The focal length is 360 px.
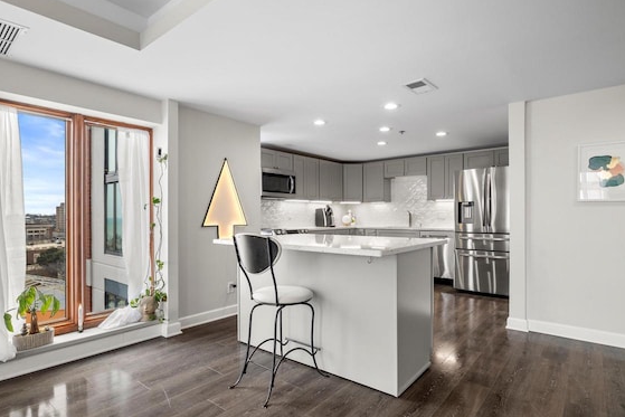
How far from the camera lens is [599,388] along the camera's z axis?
7.84ft

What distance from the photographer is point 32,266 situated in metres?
2.99

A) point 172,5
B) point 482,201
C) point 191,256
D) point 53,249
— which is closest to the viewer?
point 172,5

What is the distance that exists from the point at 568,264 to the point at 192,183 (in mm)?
3911

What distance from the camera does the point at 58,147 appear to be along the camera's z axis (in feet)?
10.5

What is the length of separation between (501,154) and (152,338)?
18.3ft

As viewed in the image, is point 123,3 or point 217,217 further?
point 217,217

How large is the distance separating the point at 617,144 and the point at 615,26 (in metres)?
1.47

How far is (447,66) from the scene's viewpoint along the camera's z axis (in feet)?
9.21

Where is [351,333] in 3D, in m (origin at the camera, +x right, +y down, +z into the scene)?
(0.28, 0.89, 2.50)

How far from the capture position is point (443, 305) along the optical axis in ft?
15.3

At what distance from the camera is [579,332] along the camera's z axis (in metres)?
3.37

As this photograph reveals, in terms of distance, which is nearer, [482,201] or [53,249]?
[53,249]

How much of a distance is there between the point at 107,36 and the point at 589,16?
301 centimetres

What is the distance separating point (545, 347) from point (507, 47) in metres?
2.57

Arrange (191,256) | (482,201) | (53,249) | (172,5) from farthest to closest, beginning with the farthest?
(482,201)
(191,256)
(53,249)
(172,5)

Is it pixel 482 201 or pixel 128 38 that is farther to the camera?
pixel 482 201

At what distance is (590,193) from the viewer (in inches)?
131

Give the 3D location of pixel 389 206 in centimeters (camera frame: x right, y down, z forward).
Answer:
(165, -4, 764)

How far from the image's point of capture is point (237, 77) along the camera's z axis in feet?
10.1

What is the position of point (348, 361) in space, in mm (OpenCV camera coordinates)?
(256, 1094, 2523)

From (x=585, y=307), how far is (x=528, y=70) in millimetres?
2273

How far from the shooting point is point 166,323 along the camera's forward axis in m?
3.57
